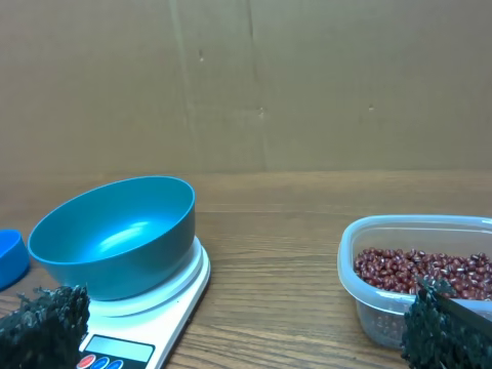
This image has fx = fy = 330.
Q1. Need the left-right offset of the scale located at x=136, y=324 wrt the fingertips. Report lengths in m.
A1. Best guess: 0.108 meters to the left.

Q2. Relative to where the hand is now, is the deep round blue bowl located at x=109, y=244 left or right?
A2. That's left.

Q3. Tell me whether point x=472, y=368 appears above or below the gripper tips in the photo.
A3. In the photo, point x=472, y=368 is below the gripper tips.

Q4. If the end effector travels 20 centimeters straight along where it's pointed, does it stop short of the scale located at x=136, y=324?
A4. no

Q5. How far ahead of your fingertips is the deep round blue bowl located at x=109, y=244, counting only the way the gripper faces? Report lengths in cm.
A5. 26.1 centimeters ahead.

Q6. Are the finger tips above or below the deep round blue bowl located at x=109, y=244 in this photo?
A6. In the photo, the finger tips are below the deep round blue bowl located at x=109, y=244.

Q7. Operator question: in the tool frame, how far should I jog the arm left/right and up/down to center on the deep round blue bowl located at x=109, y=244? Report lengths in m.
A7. Move the gripper 0.174 meters to the left and 0.163 meters down.

